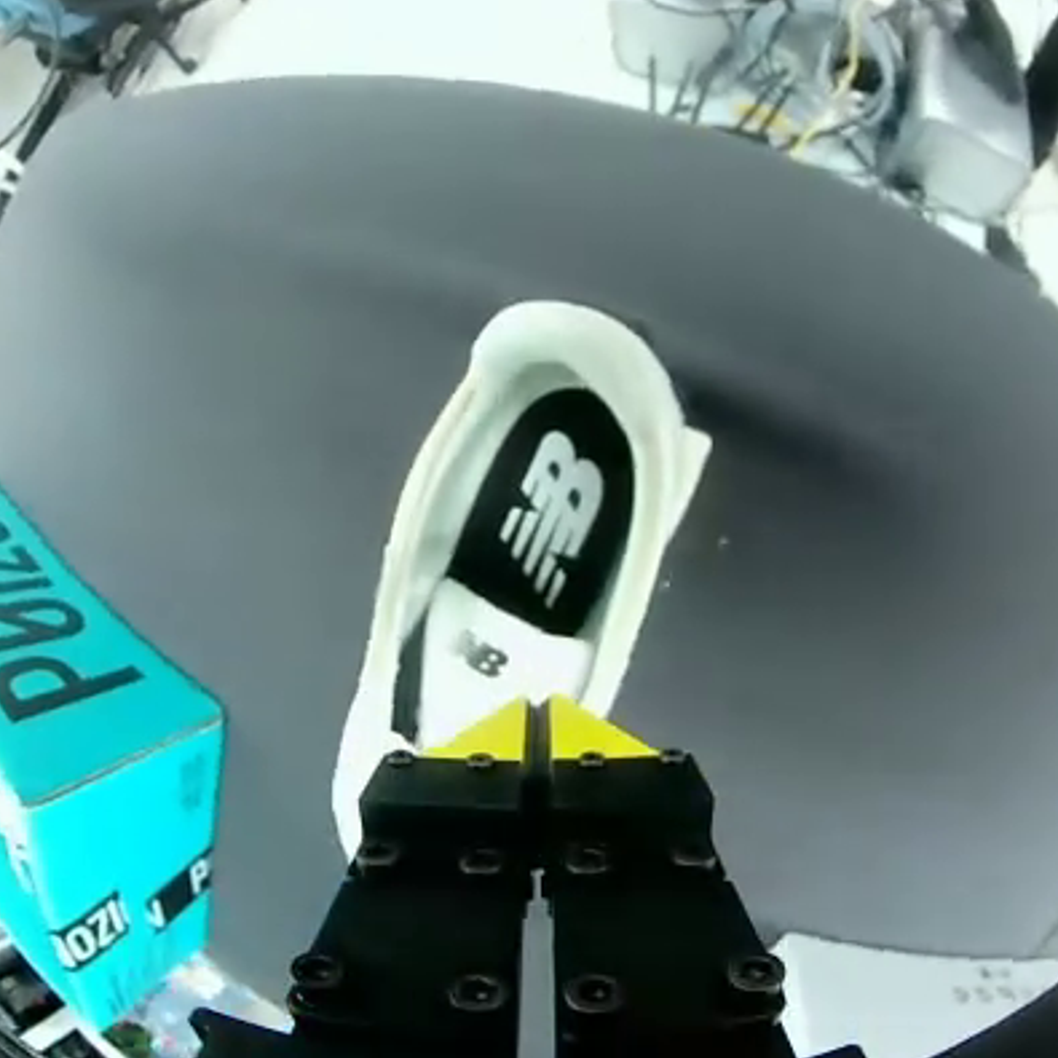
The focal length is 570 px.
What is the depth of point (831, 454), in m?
0.224
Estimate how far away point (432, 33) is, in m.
1.083
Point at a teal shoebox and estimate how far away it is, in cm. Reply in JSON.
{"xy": [97, 737], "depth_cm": 19.8}
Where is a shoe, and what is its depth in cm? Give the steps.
Location: (555, 470)
Edges: (388, 550), (633, 643)
Apparent span = √((633 - 388)² + (643 - 550)²) = 262 px
Real span ≈ 7.9 cm
Distance = focal length × real span / apparent span = 570 × 7.9 / 262 = 17.2 cm
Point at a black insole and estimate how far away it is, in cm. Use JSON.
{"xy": [531, 577], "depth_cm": 19.4}
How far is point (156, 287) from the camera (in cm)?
30.3
